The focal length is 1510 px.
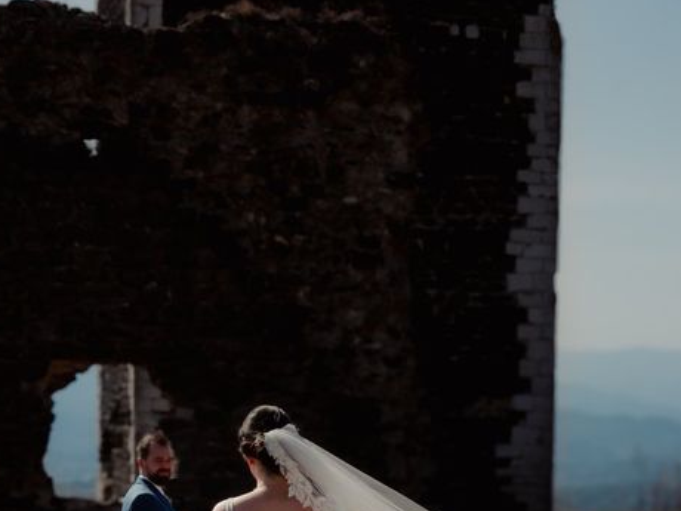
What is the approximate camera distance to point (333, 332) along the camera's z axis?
1150cm

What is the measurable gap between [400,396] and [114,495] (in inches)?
194

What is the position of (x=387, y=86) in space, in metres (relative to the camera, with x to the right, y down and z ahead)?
(0.36, -1.29, 11.54)

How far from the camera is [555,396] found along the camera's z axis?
1343 centimetres

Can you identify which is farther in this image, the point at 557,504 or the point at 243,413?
the point at 557,504

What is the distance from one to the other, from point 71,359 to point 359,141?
2703 millimetres

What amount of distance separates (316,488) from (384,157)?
588 centimetres

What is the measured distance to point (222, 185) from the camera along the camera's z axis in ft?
37.1

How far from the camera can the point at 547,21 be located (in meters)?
13.7

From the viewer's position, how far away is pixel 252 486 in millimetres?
11317

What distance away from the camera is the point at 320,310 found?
11.5 metres

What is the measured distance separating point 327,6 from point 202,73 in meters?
2.64

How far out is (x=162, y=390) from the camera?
1133 cm

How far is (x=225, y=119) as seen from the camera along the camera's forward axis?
11318 millimetres

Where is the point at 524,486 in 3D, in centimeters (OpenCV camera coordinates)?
(157, 197, 1292)

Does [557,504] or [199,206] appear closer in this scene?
[199,206]

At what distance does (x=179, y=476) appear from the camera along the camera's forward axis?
11347 mm

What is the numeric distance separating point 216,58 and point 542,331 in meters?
3.87

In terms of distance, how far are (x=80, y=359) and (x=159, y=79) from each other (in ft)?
7.06

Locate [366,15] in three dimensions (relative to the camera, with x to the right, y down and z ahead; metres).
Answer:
(0.23, -2.15, 13.56)
